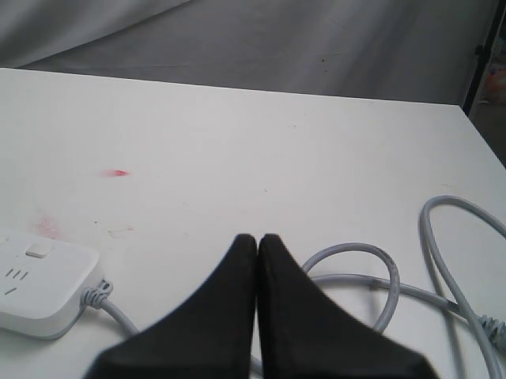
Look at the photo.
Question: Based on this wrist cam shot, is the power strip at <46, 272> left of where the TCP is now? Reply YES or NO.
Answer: YES

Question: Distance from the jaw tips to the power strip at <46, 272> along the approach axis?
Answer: 15.0 centimeters

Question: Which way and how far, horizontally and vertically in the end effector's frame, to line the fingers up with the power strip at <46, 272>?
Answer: left by 15.3 centimeters / down by 9.8 centimeters

